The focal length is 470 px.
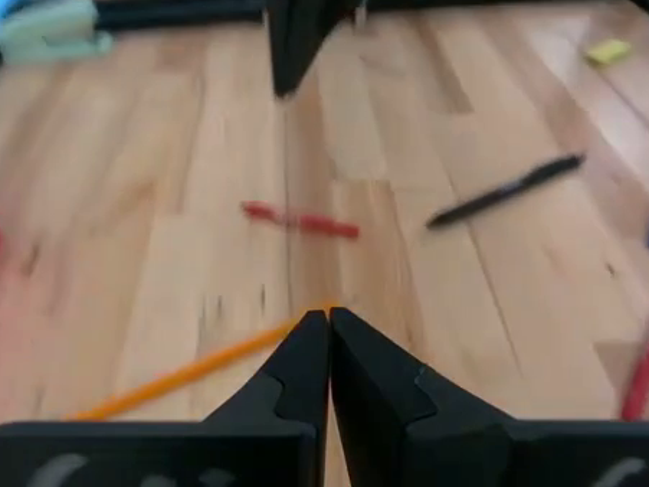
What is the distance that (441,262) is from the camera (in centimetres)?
30.5

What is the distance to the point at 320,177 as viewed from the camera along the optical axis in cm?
36.0

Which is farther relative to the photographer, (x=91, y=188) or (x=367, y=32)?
(x=367, y=32)

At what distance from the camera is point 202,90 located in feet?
1.48

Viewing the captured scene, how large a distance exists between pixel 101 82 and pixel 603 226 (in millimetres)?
464

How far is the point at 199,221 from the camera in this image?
1.078ft

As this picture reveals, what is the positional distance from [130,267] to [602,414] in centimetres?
28.1

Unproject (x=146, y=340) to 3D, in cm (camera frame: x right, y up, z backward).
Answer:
(-10.4, -5.7, -26.3)

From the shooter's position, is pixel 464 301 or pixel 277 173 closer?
pixel 464 301

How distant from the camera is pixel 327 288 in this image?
29.0 cm

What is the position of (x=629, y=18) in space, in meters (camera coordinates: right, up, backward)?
(0.328, 0.244, -0.536)

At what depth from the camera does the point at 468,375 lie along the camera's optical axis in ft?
0.83

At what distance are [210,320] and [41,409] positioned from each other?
0.333 ft

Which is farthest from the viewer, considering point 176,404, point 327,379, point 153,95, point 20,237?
point 153,95

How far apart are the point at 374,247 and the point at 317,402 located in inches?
9.95

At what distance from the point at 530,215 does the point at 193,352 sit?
0.792 ft

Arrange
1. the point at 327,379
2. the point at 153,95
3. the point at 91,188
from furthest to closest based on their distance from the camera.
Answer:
1. the point at 153,95
2. the point at 91,188
3. the point at 327,379

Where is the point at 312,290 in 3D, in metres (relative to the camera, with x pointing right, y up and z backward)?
(-0.008, -0.029, -0.289)

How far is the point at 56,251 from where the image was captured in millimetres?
308

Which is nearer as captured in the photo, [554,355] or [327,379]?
[327,379]

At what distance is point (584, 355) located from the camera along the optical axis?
0.858 feet

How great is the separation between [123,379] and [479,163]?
295 millimetres

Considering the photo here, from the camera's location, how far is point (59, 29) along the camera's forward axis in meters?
0.49
